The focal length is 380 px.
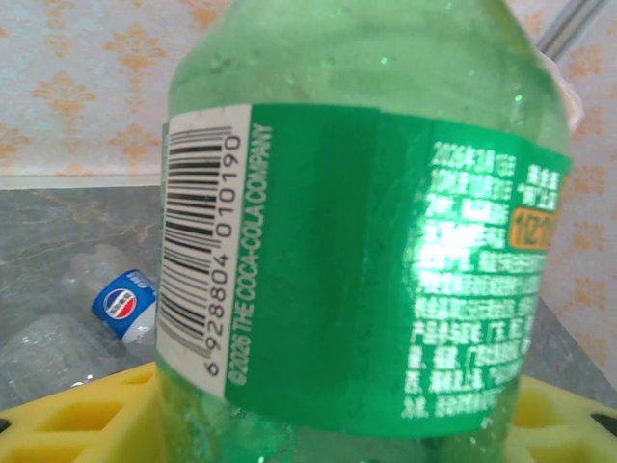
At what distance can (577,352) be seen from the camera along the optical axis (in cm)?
57.4

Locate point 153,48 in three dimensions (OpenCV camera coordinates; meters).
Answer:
(-0.167, -0.204, 0.417)

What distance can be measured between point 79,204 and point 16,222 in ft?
0.211

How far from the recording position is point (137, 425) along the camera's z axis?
63 millimetres

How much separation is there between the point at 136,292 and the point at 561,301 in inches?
27.26

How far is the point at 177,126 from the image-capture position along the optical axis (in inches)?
2.54

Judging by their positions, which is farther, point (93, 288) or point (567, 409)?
point (93, 288)

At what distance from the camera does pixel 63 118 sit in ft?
1.433

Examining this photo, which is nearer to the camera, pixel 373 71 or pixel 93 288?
pixel 373 71

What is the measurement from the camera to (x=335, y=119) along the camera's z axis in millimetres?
51

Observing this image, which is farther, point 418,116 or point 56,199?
point 56,199

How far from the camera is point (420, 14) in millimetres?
56

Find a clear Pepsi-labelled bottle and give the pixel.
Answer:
[126,304]

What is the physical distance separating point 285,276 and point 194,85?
0.116 feet

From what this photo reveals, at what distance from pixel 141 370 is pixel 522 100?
0.088m

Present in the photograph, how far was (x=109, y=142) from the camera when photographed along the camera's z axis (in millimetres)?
482

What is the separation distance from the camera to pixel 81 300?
0.340 metres

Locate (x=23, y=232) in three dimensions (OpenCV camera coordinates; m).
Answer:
(-0.302, 0.001, 0.404)
